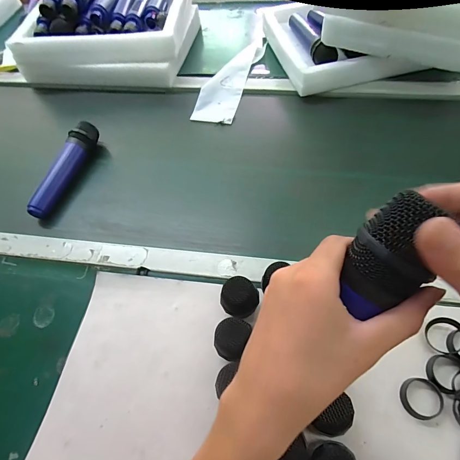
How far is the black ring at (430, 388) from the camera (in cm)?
35.2
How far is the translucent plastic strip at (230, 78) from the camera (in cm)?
69.2
